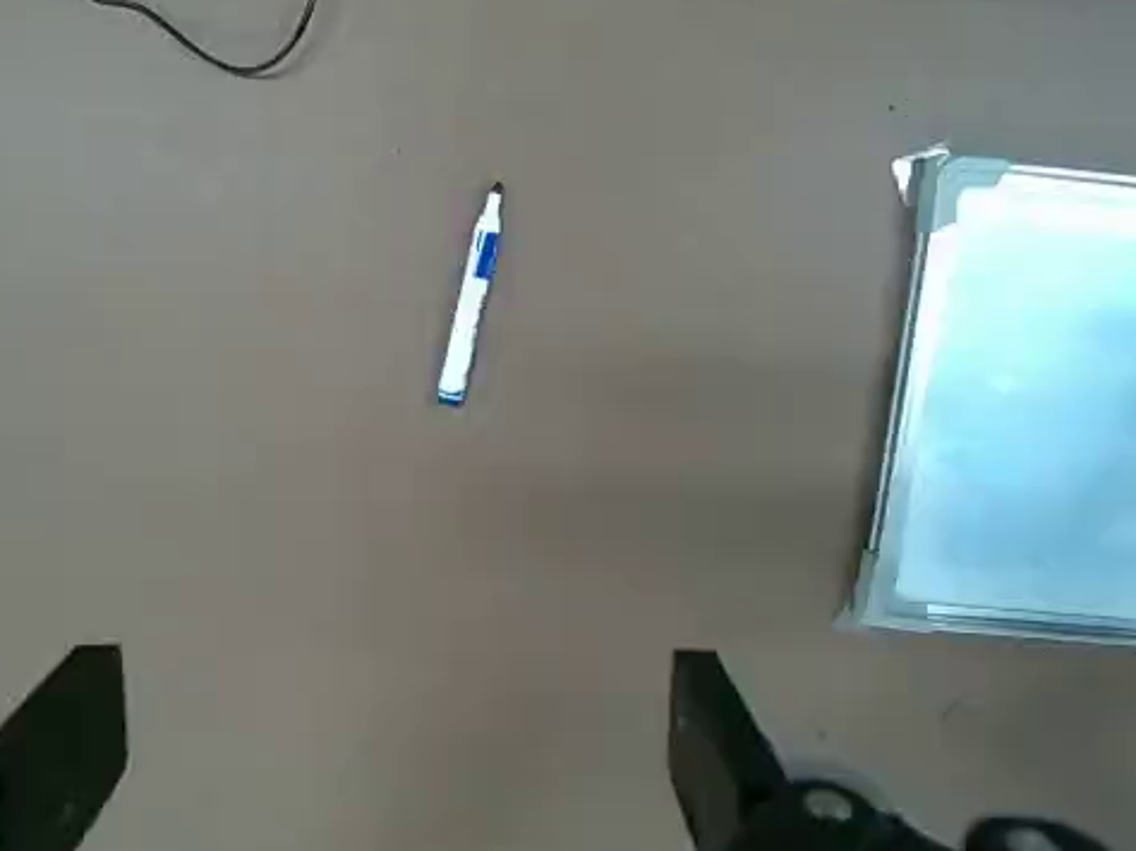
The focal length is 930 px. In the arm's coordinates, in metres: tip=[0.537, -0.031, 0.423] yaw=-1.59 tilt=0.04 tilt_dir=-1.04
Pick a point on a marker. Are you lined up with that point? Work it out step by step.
Marker: at (487, 228)
Where the gripper would land: (427, 371)
Error right in the picture ≈ 0.036 m
Error up in the picture ≈ 0.086 m
Picture right, in the arm's axes = (cos(yaw), sin(yaw)) = (cos(-1.59), sin(-1.59)) = (-0.019, -1.000)
Picture up, in the arm's axes = (-sin(yaw), cos(yaw)) = (1.000, -0.019)
Move = error right * picture right + error up * picture up = 0.036 * (-0.019, -1.000) + 0.086 * (1.000, -0.019) = (0.085, -0.038) m
Target = tip + move = (0.537, -0.031) + (0.085, -0.038) = (0.622, -0.069) m
Length of the move = sqrt(0.085^2 + (-0.038)^2) = 0.093 m
Lined up (within 0.02 m)? 0.093 >= 0.02, so no
